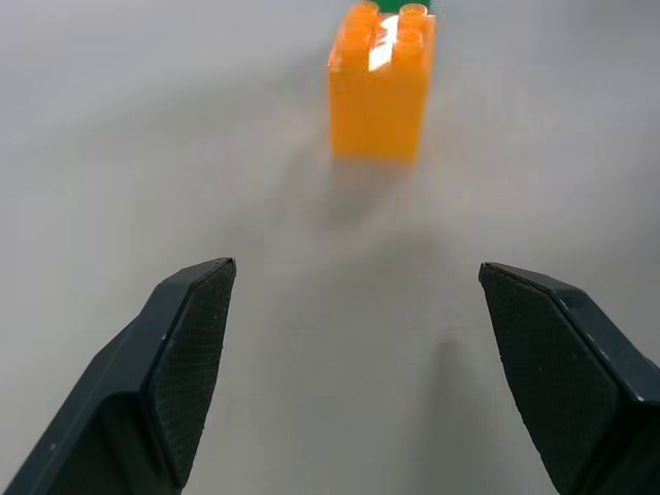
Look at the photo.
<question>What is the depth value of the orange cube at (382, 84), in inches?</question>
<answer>Depth: 5.7 in.</answer>
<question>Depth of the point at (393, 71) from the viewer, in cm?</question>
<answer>Looks like 14.0 cm.</answer>
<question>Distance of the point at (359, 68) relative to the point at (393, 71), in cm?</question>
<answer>About 1.2 cm apart.</answer>
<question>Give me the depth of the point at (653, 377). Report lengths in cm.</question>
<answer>It's about 5.8 cm away.</answer>
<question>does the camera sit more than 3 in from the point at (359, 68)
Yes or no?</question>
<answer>yes</answer>
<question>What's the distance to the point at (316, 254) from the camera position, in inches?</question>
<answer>5.8 in.</answer>
